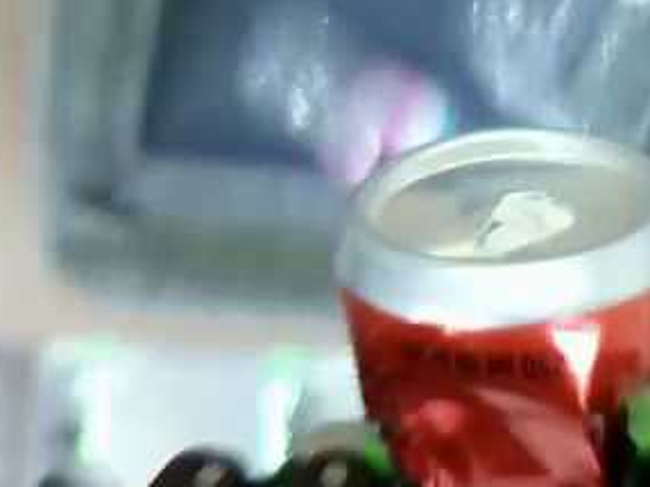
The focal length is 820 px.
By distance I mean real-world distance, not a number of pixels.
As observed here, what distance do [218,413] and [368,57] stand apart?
34.8 cm

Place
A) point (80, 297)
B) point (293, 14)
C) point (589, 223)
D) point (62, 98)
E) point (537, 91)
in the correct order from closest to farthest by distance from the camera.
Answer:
point (589, 223) → point (62, 98) → point (293, 14) → point (537, 91) → point (80, 297)

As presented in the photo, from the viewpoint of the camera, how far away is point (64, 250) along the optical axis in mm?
361

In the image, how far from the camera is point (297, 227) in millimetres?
433

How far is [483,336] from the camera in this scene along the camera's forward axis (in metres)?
0.106

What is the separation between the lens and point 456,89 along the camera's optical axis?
39.5cm

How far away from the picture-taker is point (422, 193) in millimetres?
127

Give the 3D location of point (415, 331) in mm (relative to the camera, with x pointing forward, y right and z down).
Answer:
(110, 12, 12)

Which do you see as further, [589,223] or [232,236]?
[232,236]

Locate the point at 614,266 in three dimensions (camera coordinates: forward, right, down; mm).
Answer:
(103, 38, 3)

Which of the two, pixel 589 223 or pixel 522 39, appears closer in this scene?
pixel 589 223

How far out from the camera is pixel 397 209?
0.126 m

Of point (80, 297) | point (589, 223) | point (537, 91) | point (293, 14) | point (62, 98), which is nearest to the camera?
point (589, 223)

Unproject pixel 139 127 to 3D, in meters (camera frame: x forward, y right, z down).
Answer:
(0.394, -0.092, -0.054)

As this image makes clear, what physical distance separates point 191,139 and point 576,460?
0.317m

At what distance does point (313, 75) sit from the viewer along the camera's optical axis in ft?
1.220

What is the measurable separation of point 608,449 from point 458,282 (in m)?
0.037

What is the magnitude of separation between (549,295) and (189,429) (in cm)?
54.1

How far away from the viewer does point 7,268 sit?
17.65 inches

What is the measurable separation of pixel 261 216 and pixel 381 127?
4.06 inches

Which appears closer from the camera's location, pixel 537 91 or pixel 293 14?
pixel 293 14

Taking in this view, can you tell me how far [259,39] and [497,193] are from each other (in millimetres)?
268

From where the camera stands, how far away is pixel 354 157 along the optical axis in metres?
0.360
